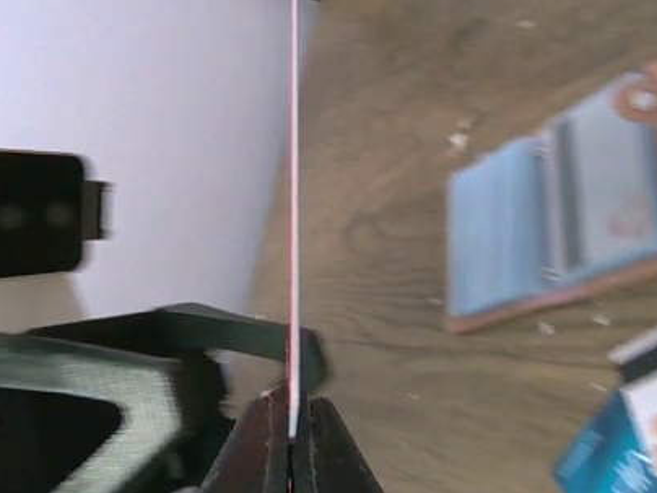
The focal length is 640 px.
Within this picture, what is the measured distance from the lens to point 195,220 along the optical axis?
0.771 m

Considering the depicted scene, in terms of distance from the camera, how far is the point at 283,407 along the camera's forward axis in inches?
3.65

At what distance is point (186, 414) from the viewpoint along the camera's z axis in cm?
13.7

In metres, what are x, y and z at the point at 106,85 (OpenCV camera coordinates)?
(-0.267, -0.194, 0.735)

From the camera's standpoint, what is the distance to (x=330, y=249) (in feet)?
1.901

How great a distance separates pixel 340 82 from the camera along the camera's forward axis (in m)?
0.671

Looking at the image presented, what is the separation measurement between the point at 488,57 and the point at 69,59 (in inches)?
19.98

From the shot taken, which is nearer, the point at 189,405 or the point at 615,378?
the point at 189,405

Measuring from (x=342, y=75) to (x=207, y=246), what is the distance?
265mm

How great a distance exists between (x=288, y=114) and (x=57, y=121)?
29.7cm

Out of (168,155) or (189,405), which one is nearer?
(189,405)

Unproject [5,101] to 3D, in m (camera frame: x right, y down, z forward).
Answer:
(-0.365, -0.163, 0.680)

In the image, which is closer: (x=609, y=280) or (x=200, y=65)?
(x=609, y=280)

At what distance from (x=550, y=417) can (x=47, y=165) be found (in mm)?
252

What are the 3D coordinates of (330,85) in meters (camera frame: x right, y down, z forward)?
(0.002, -0.179, 0.698)

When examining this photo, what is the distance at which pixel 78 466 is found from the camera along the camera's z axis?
17.6cm

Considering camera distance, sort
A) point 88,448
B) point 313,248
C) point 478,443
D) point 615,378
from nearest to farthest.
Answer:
1. point 88,448
2. point 615,378
3. point 478,443
4. point 313,248

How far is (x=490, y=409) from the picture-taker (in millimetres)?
351

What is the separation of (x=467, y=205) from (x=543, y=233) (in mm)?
75

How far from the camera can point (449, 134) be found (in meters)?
0.461

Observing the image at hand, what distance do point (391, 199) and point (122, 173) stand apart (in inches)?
14.74

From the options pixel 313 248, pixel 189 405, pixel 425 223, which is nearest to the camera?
pixel 189 405

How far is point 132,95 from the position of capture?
74.9cm
